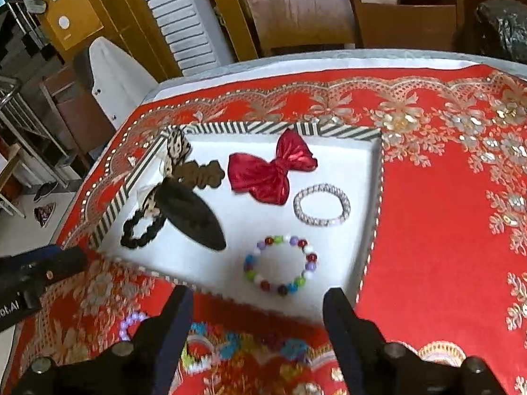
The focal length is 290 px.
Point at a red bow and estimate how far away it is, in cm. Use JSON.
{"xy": [271, 172], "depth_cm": 33.2}
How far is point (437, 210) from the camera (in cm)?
26.5
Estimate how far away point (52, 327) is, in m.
0.320
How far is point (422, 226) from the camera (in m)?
0.262
